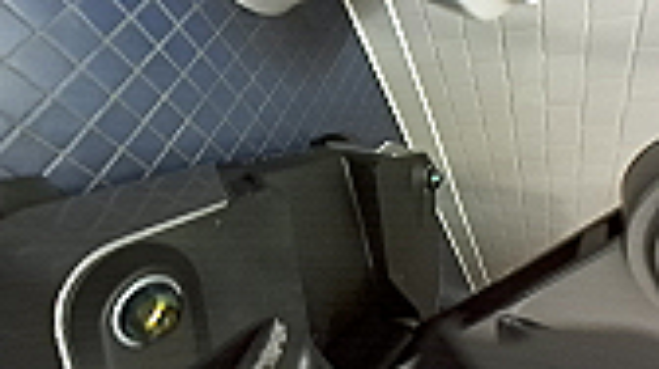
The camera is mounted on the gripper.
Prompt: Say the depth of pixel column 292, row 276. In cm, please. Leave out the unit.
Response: 39.6

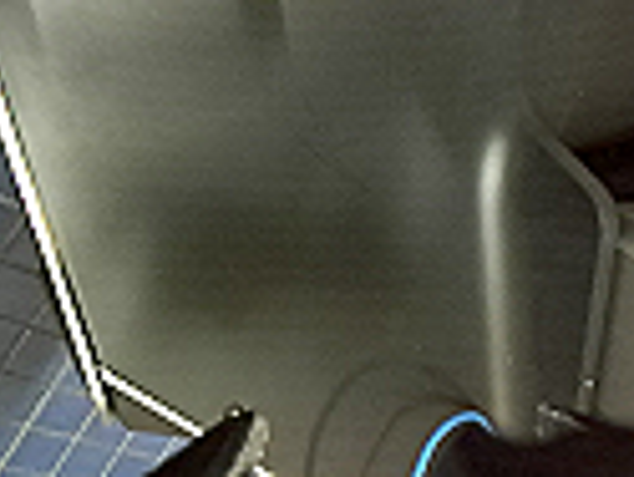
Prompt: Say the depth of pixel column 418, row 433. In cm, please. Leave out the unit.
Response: 24.8

